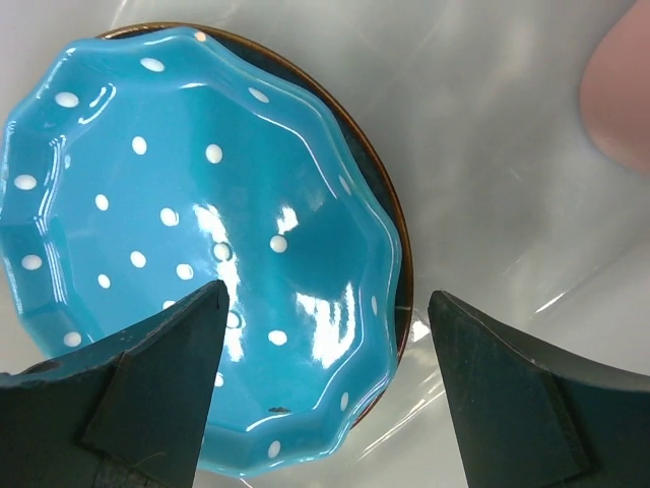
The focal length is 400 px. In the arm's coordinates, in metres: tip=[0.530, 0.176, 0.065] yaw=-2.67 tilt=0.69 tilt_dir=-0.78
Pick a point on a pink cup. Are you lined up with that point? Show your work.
Pink cup: pixel (620, 92)
Going straight down, the gripper lands at: (332, 289)
Offset right in the picture ~ 0.103 m
Offset up in the picture ~ 0.075 m
Picture right, in the arm's axes = (cos(yaw), sin(yaw)) = (cos(-2.67), sin(-2.67)) = (-0.891, -0.454)
Picture up, in the arm's axes = (-sin(yaw), cos(yaw)) = (0.454, -0.891)
Move = offset right * picture right + offset up * picture up = 0.103 * (-0.891, -0.454) + 0.075 * (0.454, -0.891) = (-0.058, -0.114) m
New position = tip + move = (0.530, 0.176) + (-0.058, -0.114) = (0.472, 0.062) m
Distance to move = sqrt((-0.058)**2 + (-0.114)**2) = 0.128 m
Lined up (within 0.02 m)? 0.128 >= 0.02, so no
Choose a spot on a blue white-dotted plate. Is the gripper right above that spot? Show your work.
Blue white-dotted plate: pixel (183, 223)
Going straight down, the gripper lands at: (332, 289)
Offset right in the picture ~ -0.067 m
Offset up in the picture ~ 0.025 m
Picture right, in the arm's axes = (cos(yaw), sin(yaw)) = (cos(-2.67), sin(-2.67)) = (-0.891, -0.454)
Picture up, in the arm's axes = (-sin(yaw), cos(yaw)) = (0.454, -0.891)
Move = offset right * picture right + offset up * picture up = -0.067 * (-0.891, -0.454) + 0.025 * (0.454, -0.891) = (0.071, 0.008) m
New position = tip + move = (0.530, 0.176) + (0.071, 0.008) = (0.601, 0.184) m
Distance to move = sqrt(0.071**2 + 0.008**2) = 0.071 m
Lined up (within 0.02 m)? 0.071 >= 0.02, so no
